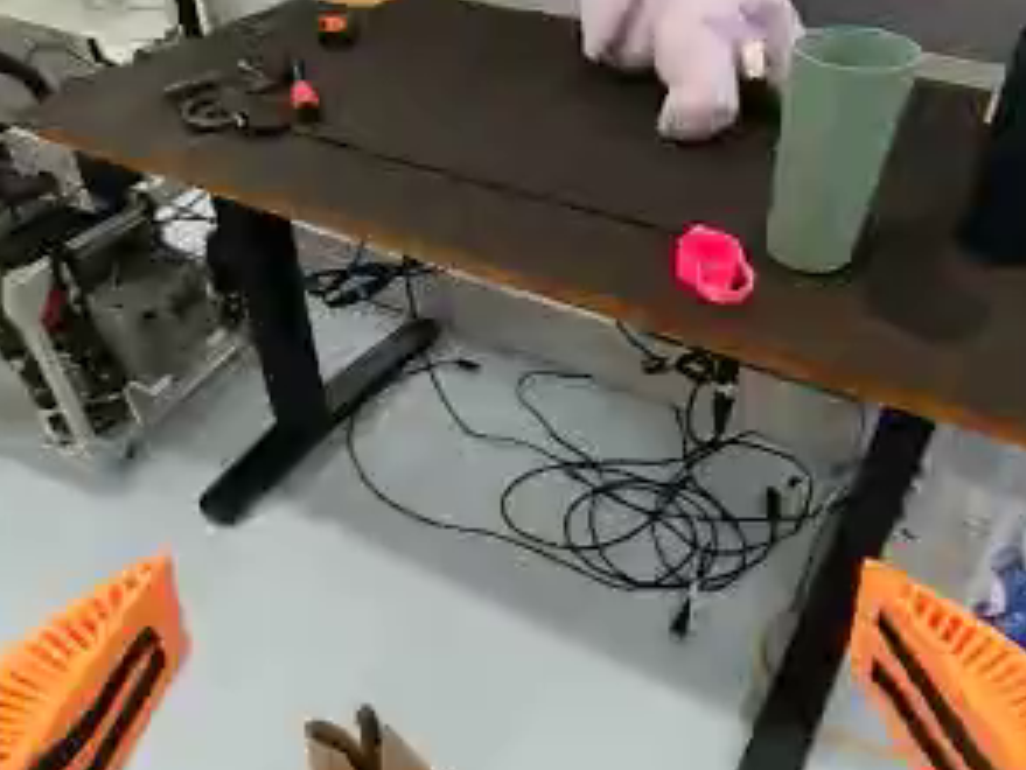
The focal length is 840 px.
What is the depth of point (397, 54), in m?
1.062
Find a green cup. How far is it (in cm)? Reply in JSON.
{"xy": [849, 85], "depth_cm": 57.1}
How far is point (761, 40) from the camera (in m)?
0.851
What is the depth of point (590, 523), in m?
1.335
